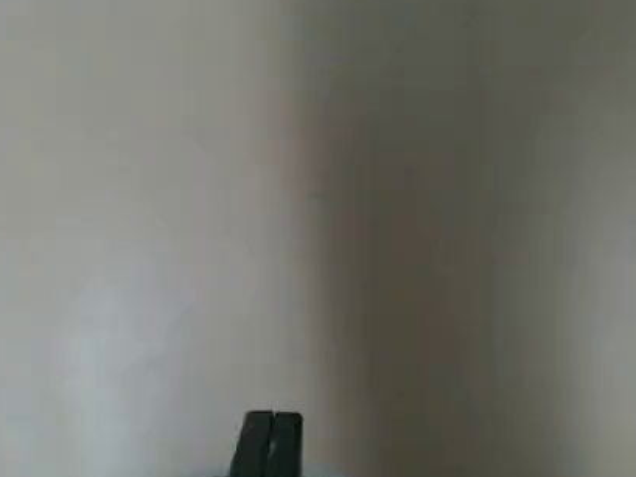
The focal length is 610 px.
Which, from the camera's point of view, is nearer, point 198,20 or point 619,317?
point 198,20

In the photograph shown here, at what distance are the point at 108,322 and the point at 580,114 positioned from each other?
350 millimetres

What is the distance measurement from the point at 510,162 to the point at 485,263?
7.1 cm

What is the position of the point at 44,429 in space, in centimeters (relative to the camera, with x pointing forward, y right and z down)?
(40.8, -18.9, 13.2)

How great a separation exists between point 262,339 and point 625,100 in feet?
0.975

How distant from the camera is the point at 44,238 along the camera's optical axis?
15.63 inches

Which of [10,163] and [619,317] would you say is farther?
[619,317]

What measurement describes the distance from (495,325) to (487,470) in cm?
10.6

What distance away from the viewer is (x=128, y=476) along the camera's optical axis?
1.361 ft

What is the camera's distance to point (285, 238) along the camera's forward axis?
0.407 metres

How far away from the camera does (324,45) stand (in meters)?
0.398

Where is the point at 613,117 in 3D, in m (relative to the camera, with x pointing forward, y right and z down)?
(0.414, 0.201, -0.083)

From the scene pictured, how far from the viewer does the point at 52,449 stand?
0.410 m

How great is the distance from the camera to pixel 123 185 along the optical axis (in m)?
0.397

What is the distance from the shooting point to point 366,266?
0.413 m

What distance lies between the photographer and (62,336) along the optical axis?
403mm

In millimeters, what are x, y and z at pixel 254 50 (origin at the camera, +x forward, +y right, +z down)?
(395, -42, -123)

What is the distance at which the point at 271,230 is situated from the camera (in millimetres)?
406

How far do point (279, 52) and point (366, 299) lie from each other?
0.175 meters

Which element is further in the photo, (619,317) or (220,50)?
(619,317)

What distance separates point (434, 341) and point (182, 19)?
27.4 cm
